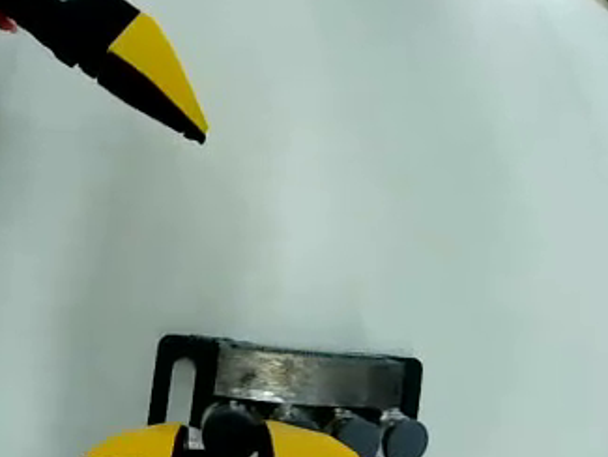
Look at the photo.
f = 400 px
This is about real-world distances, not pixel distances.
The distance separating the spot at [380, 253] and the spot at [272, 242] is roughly 6.1 centimetres.
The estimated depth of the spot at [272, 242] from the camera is 20.9 centimetres.
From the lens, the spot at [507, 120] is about 27.6 centimetres away.
